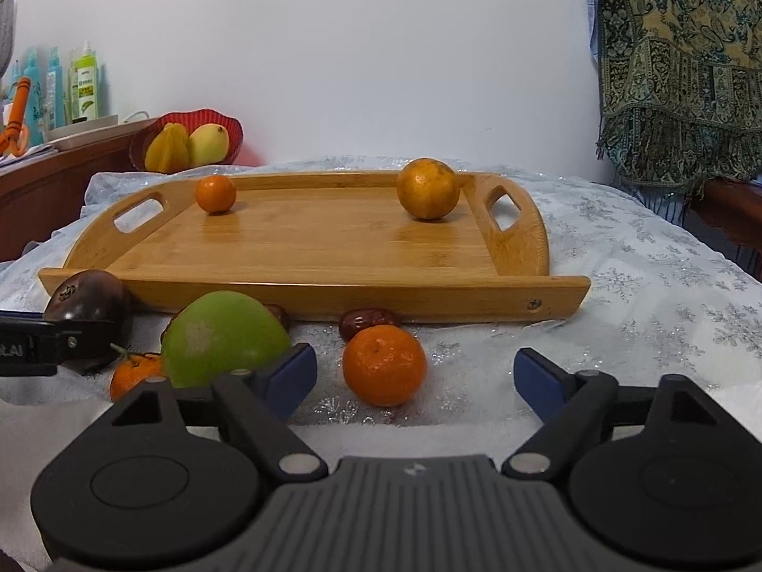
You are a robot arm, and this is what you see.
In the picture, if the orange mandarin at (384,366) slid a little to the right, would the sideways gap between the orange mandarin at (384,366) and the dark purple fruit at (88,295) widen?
Yes.
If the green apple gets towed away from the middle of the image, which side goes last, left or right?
Right.
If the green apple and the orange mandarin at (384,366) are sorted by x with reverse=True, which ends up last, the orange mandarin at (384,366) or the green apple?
The green apple.
